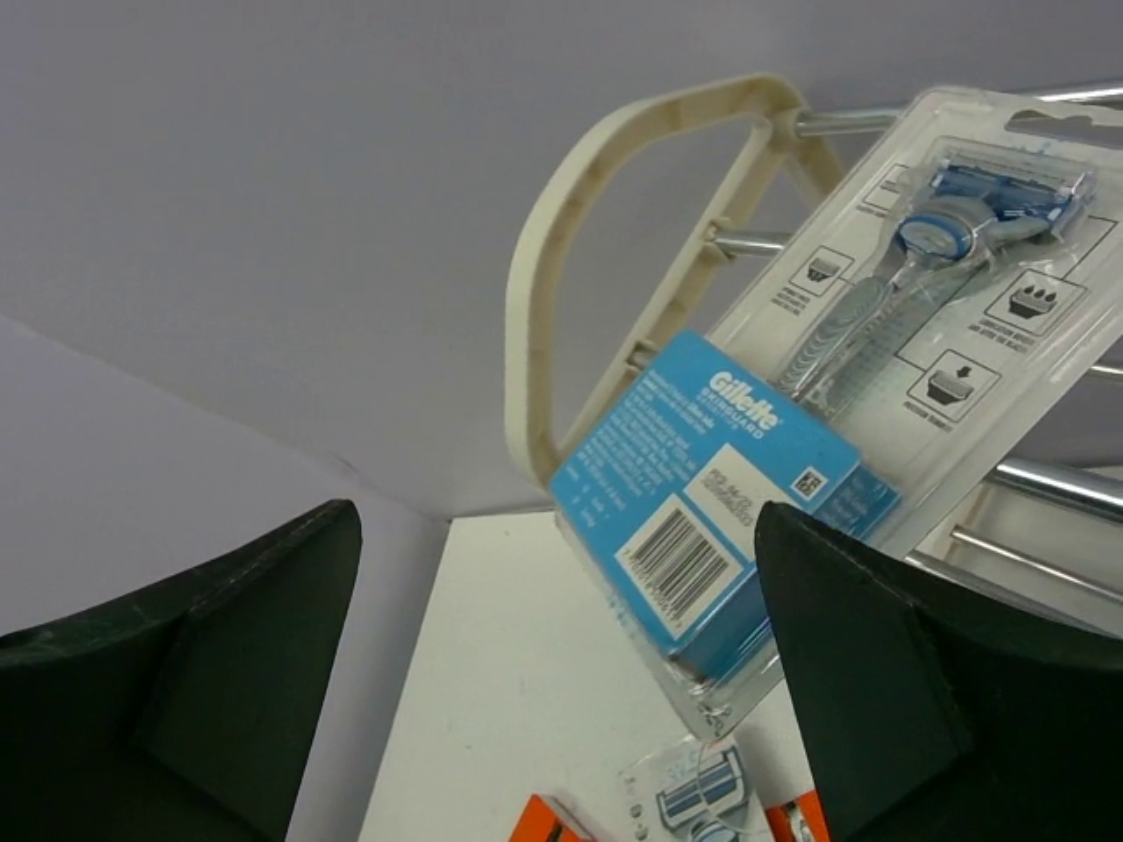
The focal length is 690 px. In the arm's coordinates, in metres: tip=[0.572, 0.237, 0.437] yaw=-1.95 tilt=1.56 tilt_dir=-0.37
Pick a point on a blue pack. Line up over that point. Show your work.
Blue pack: at (664, 490)
Spot straight below the gripper: (676, 585)
Gap right in the image ≈ 0.000 m
Gap up in the image ≈ 0.029 m
Image right, in the arm's axes = (cos(yaw), sin(yaw)) = (cos(-1.95), sin(-1.95)) = (-0.370, -0.929)
Image up, in the arm's axes = (-sin(yaw), cos(yaw)) = (0.929, -0.370)
Move = gap right × image right + gap up × image up = 0.000 × (-0.370, -0.929) + 0.029 × (0.929, -0.370) = (0.027, -0.011) m
Goal = tip + move = (0.572, 0.237) + (0.027, -0.011) = (0.599, 0.226) m
Distance to move = √(0.027² + (-0.011)²) = 0.029 m
Lined up already (within 0.02 m)? 0.029 ≥ 0.02, so no
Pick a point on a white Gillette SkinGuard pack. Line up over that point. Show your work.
White Gillette SkinGuard pack: at (944, 297)
Spot straight below the gripper: (676, 585)
Gap right in the image ≈ 0.085 m
Gap up in the image ≈ 0.066 m
Image right, in the arm's axes = (cos(yaw), sin(yaw)) = (cos(-1.95), sin(-1.95)) = (-0.370, -0.929)
Image up, in the arm's axes = (-sin(yaw), cos(yaw)) = (0.929, -0.370)
Move = gap right × image right + gap up × image up = 0.085 × (-0.370, -0.929) + 0.066 × (0.929, -0.370) = (0.030, -0.103) m
Goal = tip + move = (0.572, 0.237) + (0.030, -0.103) = (0.602, 0.134) m
Distance to move = √(0.030² + (-0.103)²) = 0.107 m
Lined up already (within 0.02 m)? 0.107 ≥ 0.02, so no
